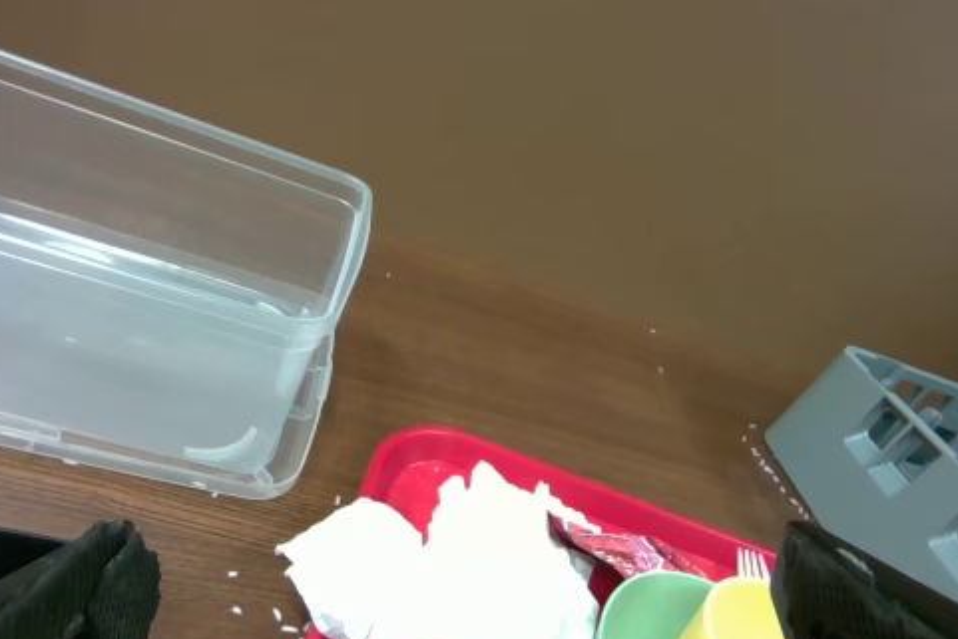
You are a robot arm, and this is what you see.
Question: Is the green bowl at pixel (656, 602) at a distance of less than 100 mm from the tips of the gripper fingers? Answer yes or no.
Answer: no

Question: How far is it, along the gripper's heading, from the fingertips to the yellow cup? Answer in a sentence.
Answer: The approach-axis offset between the TCP and the yellow cup is 112 mm.

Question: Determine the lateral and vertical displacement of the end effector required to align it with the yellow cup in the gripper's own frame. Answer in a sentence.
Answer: The planar move that aligns the end effector with the yellow cup is 115 mm right and 149 mm down.

